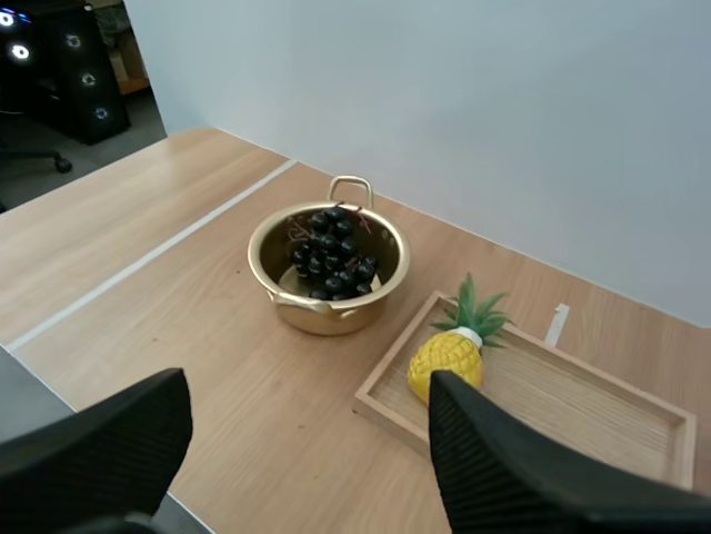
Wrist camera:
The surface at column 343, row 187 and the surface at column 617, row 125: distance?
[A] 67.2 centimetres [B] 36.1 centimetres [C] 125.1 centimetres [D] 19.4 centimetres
B
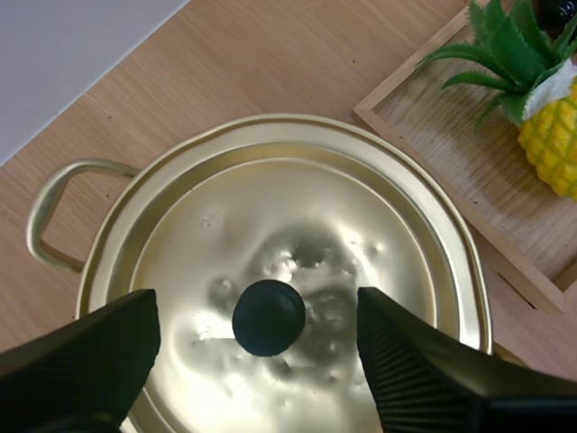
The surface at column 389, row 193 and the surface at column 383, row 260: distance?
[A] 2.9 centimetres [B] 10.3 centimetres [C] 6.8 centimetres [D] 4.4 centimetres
A
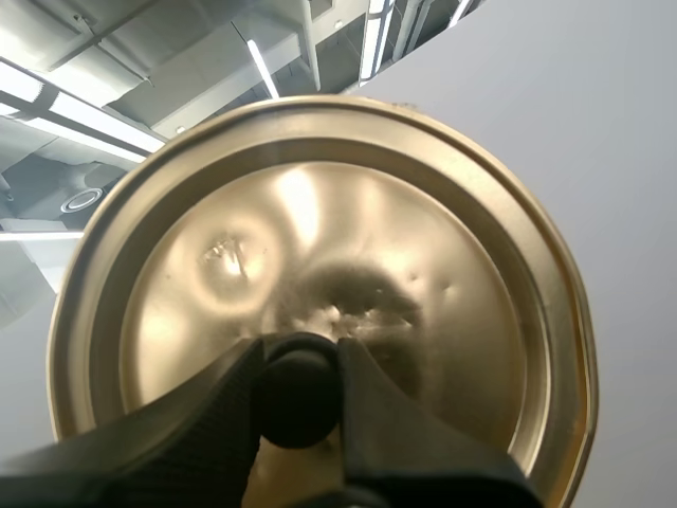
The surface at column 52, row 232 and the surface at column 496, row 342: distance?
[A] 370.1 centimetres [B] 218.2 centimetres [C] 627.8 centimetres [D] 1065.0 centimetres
A
